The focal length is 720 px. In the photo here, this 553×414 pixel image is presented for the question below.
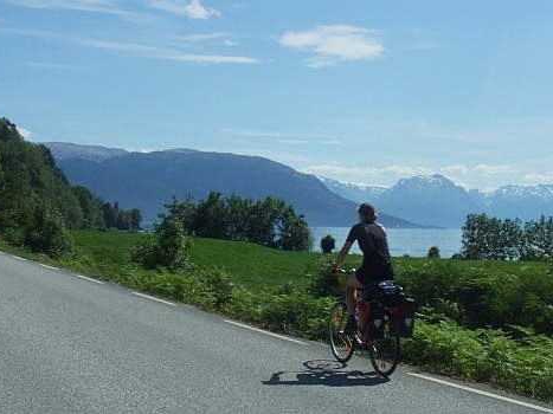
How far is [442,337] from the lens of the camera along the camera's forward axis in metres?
9.66

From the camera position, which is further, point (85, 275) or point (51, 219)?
point (51, 219)

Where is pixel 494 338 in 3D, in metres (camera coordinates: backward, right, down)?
(-9.62, 2.92, 1.77)

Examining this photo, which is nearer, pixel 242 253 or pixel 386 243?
pixel 386 243

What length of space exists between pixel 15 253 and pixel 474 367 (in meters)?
25.6

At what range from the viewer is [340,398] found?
7.30 meters

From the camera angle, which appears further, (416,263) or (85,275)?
(85,275)

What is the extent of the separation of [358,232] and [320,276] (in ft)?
34.9

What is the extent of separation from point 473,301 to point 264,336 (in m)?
6.34

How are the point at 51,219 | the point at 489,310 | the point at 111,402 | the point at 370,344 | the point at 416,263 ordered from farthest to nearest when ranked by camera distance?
the point at 51,219
the point at 416,263
the point at 489,310
the point at 370,344
the point at 111,402

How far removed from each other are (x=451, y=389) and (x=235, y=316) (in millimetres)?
6805

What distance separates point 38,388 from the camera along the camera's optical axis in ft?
23.5

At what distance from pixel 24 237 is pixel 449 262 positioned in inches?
1099

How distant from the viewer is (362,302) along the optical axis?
8.99 meters

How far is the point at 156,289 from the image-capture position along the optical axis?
1749 centimetres

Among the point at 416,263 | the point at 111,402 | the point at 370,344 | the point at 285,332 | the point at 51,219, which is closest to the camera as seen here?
the point at 111,402

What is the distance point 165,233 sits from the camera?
27.7m

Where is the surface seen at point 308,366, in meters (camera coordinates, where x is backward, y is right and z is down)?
(-9.01, 0.40, 1.98)

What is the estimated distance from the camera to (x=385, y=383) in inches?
319

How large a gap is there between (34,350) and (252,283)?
39.6 meters

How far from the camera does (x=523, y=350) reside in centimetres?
926

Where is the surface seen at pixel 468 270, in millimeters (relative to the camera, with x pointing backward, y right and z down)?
(-16654, 4443, 1468)

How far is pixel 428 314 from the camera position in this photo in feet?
50.8
